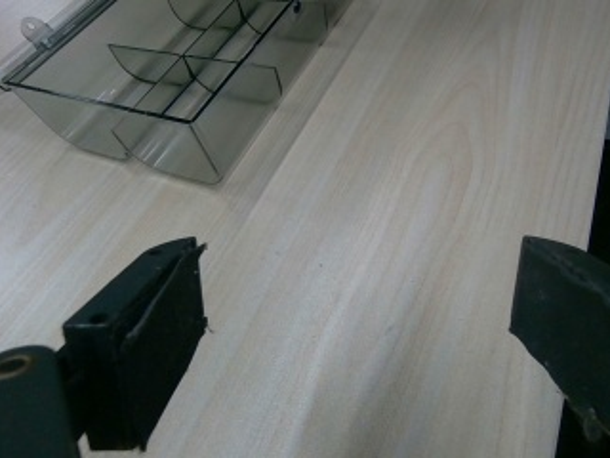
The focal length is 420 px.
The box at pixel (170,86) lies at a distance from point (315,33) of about 9 cm.
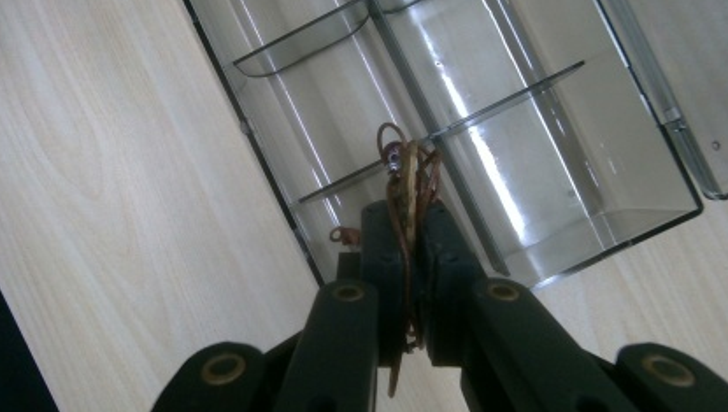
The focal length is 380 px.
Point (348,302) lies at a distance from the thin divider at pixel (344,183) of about 10 cm.
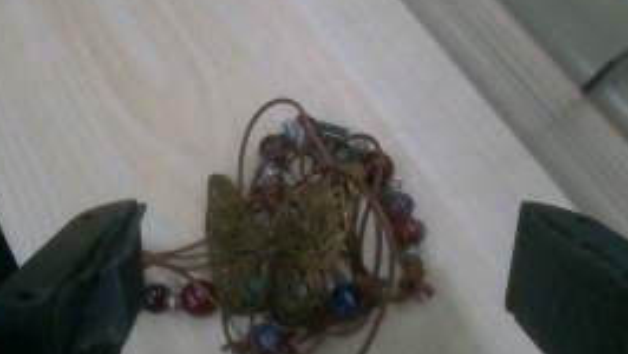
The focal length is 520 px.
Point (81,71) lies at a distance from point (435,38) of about 11 cm.
